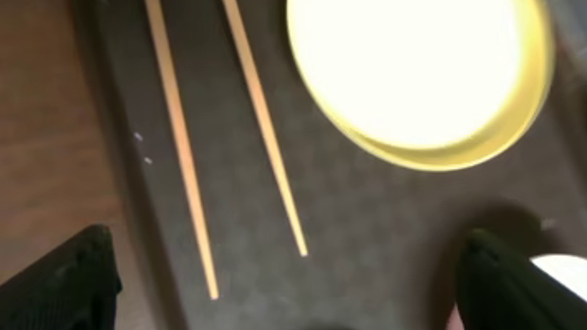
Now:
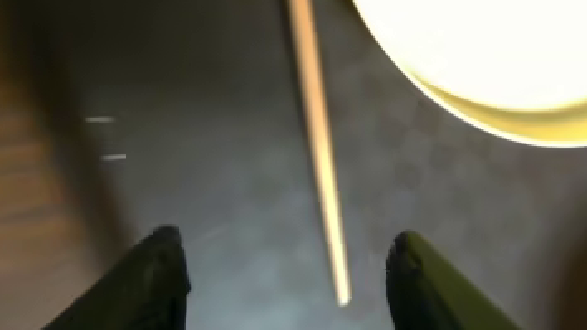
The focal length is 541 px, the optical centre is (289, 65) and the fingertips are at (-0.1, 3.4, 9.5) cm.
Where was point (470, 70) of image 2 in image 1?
[378, 116]
